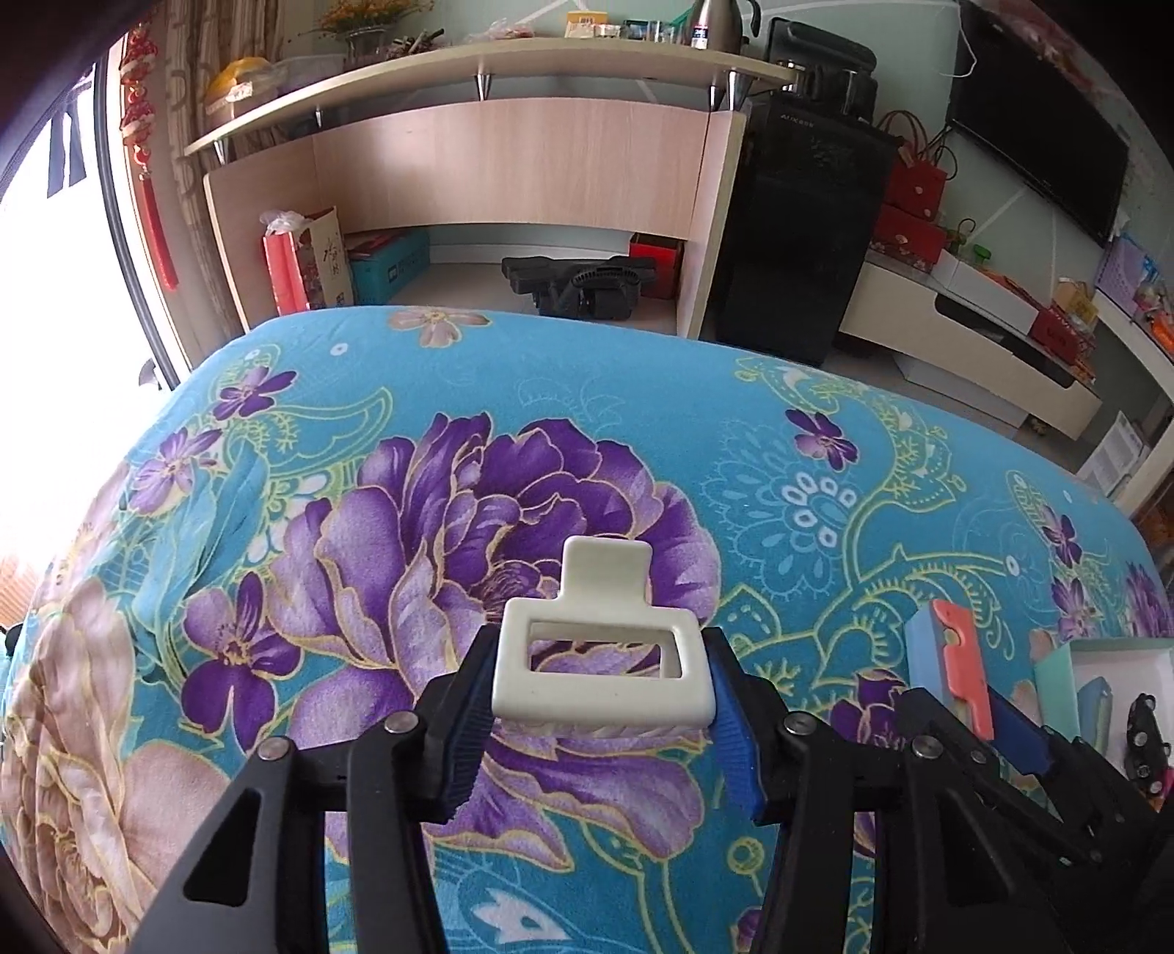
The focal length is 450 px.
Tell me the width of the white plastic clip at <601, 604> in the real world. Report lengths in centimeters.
It measures about 4.9 cm.
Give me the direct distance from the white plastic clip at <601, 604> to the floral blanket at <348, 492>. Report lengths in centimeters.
roughly 14.5 cm
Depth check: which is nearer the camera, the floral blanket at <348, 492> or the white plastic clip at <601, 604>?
The white plastic clip is closer to the camera.
